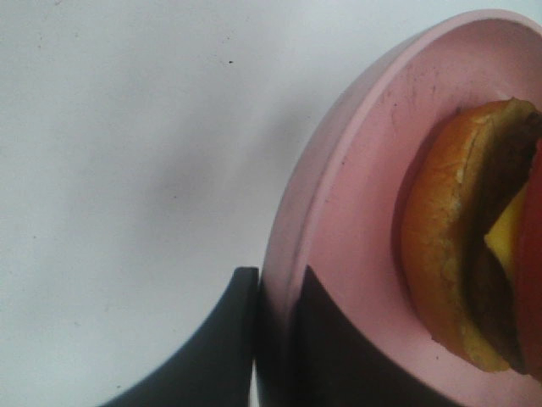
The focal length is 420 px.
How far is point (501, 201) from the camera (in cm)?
13.7
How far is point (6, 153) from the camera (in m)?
0.200
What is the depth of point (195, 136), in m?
0.247
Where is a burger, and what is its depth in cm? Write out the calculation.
Location: (474, 264)
Edges: (458, 356), (477, 107)
Apparent size = √((477 - 458)² + (356 - 107)²) = 250 px
True size ≈ 8.3 cm
Distance = focal length × true size / apparent size = 420 × 8.3 / 250 = 13.9 cm
